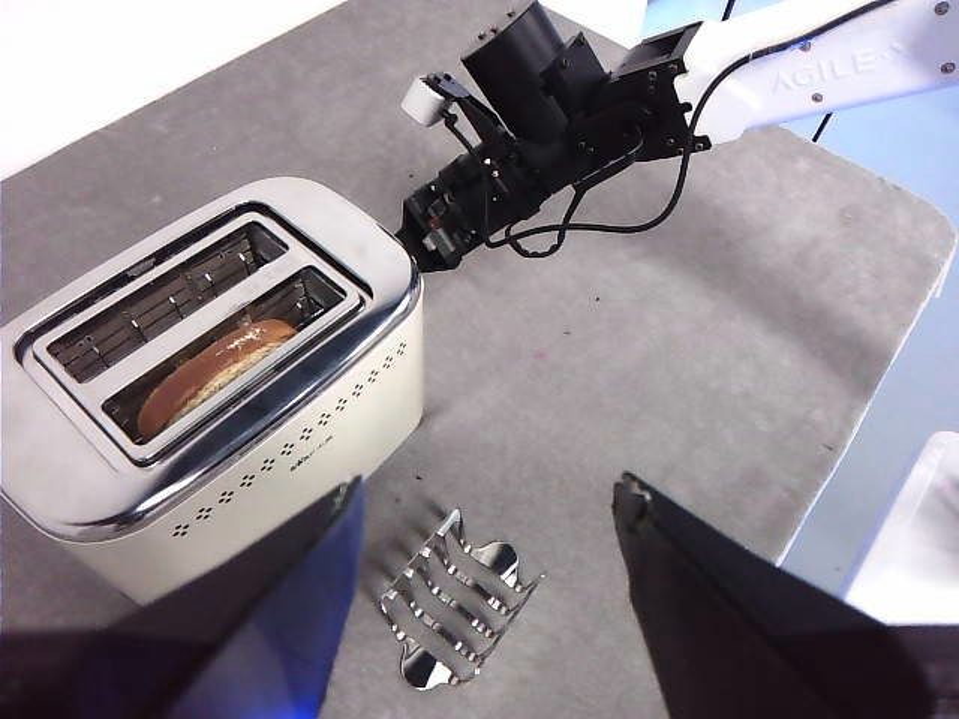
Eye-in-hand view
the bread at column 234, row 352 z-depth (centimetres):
39.0
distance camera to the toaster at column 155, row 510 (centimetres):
33.5
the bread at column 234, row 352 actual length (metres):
0.096
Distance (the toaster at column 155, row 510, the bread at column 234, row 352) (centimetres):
9.7
